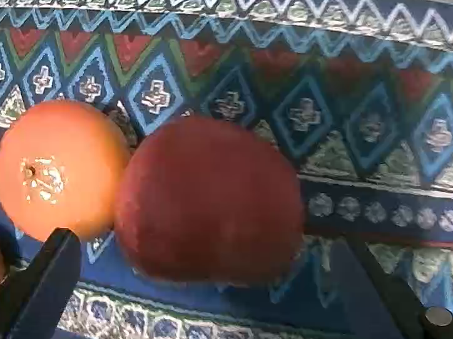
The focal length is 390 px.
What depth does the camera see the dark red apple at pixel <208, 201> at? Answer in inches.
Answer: 4.8 in
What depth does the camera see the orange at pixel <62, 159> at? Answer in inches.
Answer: 5.8 in
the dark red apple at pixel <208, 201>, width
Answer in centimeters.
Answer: 6.5 cm
